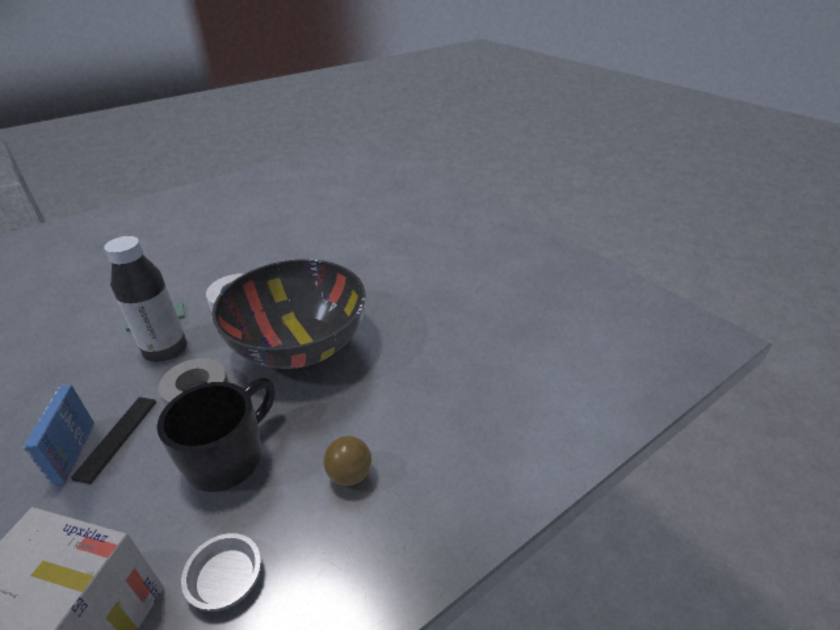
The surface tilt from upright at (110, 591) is 0°.
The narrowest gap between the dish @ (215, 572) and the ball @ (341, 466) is 7 cm.
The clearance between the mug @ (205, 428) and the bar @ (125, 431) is 6 cm.
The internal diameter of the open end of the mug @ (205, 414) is 6 cm.
